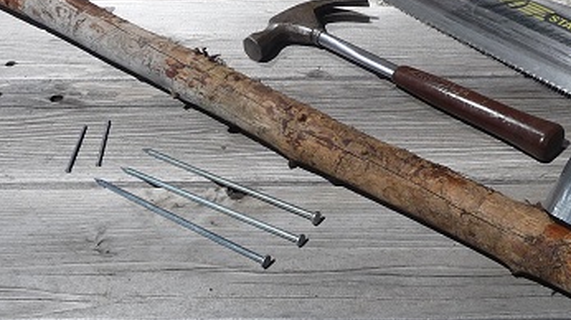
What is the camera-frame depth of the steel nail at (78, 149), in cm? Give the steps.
Opposite edges: (85, 125), (67, 173)
Actual size across the line of sight ≈ 4.3 cm
Size in pixels = √((85 − 67)² + (173 − 125)²) = 51 px
Focal length ≈ 960 px
Depth = focal length × actual size / size in pixels = 960 × 4.3 / 51 = 80.9 cm
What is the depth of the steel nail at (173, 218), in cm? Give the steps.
Opposite edges: (99, 179), (271, 264)
Actual size across the line of sight ≈ 15.0 cm
Size in pixels = √((271 − 99)² + (264 − 179)²) = 192 px
Depth = focal length × actual size / size in pixels = 960 × 15.0 / 192 = 75.0 cm
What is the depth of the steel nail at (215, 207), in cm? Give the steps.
Opposite edges: (126, 173), (305, 243)
Actual size across the line of sight ≈ 15.2 cm
Size in pixels = √((305 − 126)² + (243 − 173)²) = 192 px
Depth = focal length × actual size / size in pixels = 960 × 15.2 / 192 = 76.0 cm
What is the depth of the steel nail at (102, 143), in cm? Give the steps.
Opposite edges: (109, 120), (98, 167)
Actual size across the line of sight ≈ 4.1 cm
Size in pixels = √((109 − 98)² + (167 − 120)²) = 48 px
Depth = focal length × actual size / size in pixels = 960 × 4.1 / 48 = 82.0 cm
